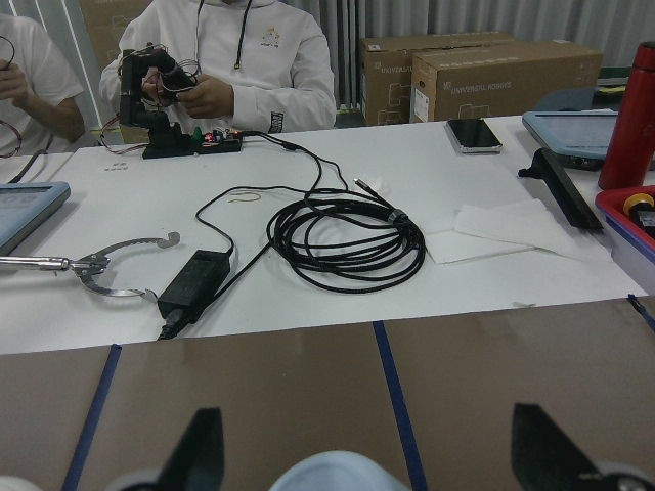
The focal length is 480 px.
In the left-right direction, the power adapter is displaced from the claw by 0.177 meters left.
Moving straight along its axis, the tool tip reaches the level of the power adapter after 0.395 meters.
